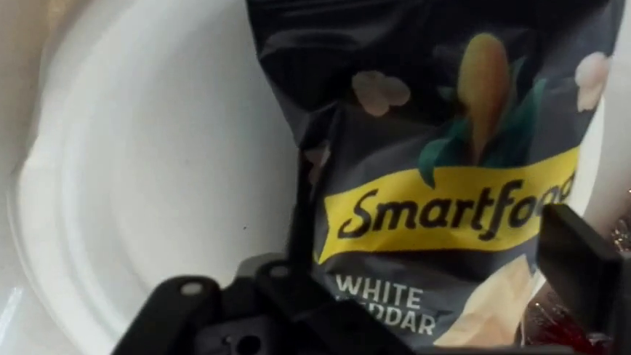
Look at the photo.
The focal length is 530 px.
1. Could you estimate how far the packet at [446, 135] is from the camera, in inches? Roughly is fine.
Looks like 6 inches.
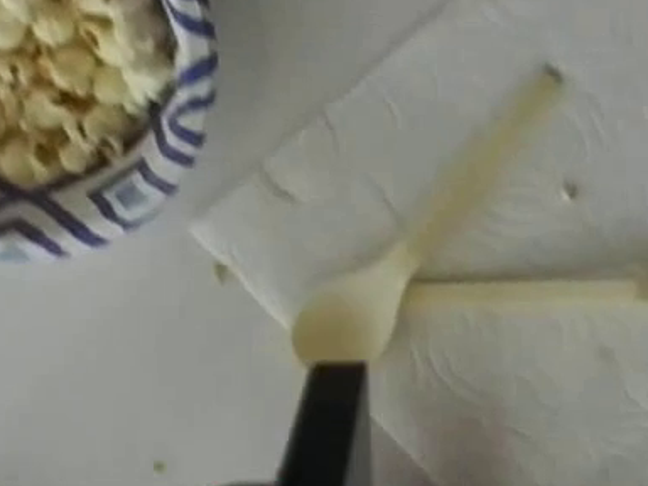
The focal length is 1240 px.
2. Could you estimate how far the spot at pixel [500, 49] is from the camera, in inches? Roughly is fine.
Looks like 17 inches.
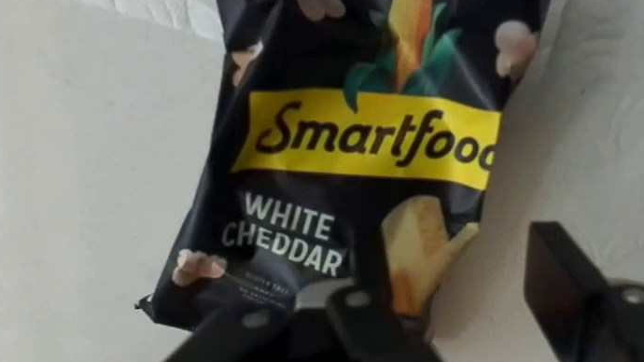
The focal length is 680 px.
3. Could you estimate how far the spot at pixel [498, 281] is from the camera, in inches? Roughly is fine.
Looks like 11 inches.
